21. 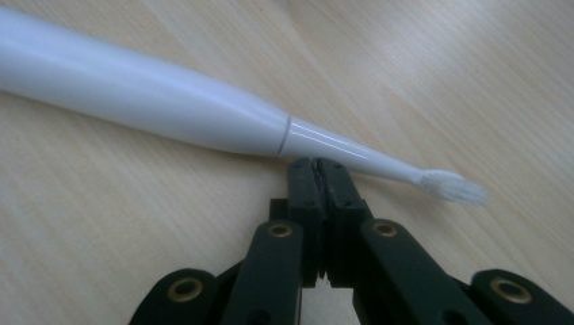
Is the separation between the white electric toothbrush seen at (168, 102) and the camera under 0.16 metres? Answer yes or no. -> Yes
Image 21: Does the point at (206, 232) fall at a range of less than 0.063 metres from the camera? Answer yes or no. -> No
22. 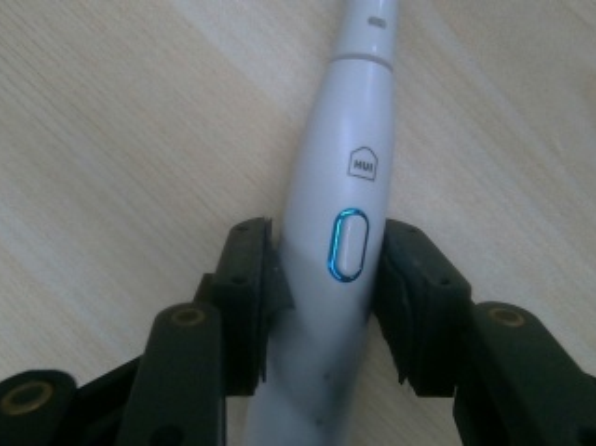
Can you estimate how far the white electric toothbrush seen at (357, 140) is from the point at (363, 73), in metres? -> 0.015
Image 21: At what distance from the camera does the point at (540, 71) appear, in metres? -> 0.196
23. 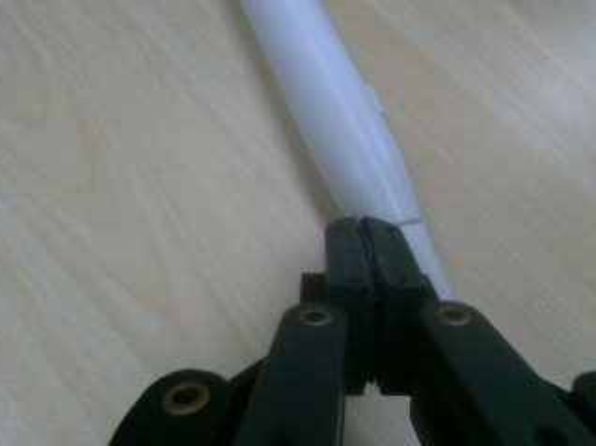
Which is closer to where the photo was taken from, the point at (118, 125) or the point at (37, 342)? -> point at (37, 342)
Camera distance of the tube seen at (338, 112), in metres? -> 0.109
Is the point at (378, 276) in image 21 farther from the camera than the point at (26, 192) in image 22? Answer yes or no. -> No
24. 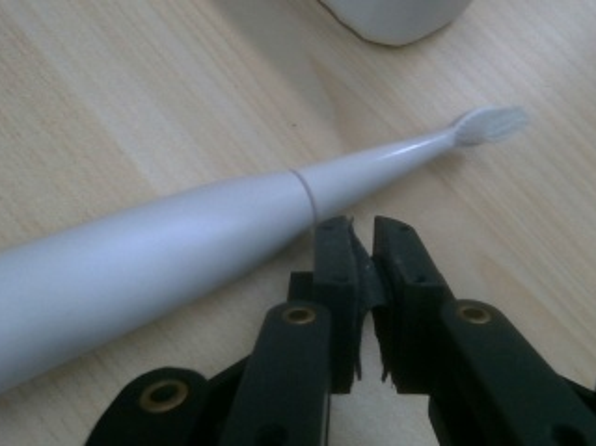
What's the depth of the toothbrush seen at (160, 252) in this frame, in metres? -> 0.097
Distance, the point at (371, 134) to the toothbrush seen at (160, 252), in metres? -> 0.080
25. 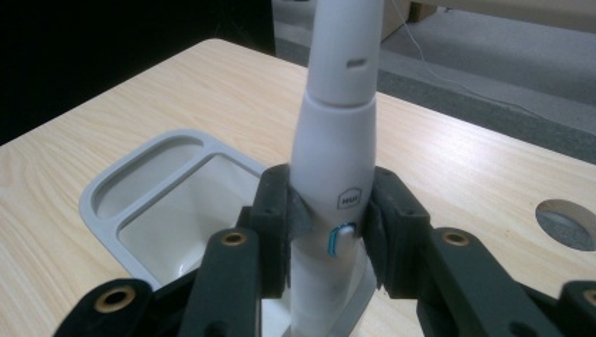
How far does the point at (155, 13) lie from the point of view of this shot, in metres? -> 0.982
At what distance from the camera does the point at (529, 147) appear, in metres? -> 0.315
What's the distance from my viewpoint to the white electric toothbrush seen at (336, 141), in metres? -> 0.081
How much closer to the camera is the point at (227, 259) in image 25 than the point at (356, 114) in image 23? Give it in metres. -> 0.046
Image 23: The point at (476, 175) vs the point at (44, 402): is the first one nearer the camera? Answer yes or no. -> No
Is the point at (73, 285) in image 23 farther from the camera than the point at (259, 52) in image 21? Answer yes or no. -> No
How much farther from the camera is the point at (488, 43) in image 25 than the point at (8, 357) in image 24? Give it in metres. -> 1.719
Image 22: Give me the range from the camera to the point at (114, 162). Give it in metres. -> 0.113
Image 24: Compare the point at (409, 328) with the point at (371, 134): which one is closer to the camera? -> point at (409, 328)
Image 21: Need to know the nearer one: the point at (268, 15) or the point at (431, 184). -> point at (431, 184)
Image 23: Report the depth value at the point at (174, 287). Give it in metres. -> 0.116
